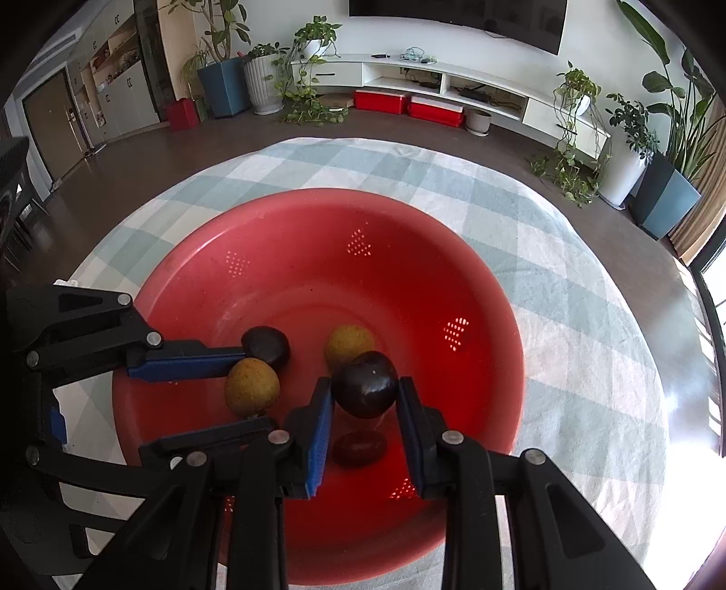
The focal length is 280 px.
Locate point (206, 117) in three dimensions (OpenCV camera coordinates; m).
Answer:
(-1.463, -1.836, 1.779)

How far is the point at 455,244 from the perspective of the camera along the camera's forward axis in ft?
0.442

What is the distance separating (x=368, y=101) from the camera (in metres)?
1.482

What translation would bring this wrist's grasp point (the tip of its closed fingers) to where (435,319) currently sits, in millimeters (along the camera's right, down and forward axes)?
(38, -34, 21)

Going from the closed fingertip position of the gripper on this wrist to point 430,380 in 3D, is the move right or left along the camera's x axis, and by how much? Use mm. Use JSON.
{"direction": "right", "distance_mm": 35}

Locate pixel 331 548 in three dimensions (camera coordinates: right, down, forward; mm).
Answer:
(-12, 82, 72)

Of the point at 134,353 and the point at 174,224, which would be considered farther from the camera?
the point at 174,224

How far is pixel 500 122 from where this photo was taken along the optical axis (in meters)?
1.414

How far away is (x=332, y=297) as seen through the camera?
0.593 feet

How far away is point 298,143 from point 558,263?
0.343m

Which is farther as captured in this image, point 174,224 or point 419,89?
point 419,89

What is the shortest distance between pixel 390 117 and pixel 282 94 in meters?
0.793

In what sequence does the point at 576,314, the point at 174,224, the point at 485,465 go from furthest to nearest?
the point at 174,224 > the point at 576,314 > the point at 485,465

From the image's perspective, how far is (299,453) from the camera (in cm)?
7.6

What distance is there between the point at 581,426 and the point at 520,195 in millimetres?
248

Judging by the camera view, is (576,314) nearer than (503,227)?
Yes

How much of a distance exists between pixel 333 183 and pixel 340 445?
9.30 inches

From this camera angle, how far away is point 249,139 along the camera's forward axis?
1.389 meters

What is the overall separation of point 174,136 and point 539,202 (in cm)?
278.5

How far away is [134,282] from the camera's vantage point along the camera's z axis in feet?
0.626

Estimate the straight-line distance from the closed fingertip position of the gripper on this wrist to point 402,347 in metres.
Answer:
0.043

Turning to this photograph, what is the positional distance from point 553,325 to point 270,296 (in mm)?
206

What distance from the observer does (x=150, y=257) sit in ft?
0.677

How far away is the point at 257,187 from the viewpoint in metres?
0.256

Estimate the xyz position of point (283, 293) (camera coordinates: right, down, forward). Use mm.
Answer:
(-54, -14, 181)

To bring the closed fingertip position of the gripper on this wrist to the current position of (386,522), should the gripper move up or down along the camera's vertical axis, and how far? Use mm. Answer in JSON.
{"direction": "down", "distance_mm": 40}

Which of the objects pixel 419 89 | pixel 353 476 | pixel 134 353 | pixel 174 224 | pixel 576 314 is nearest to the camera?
pixel 134 353
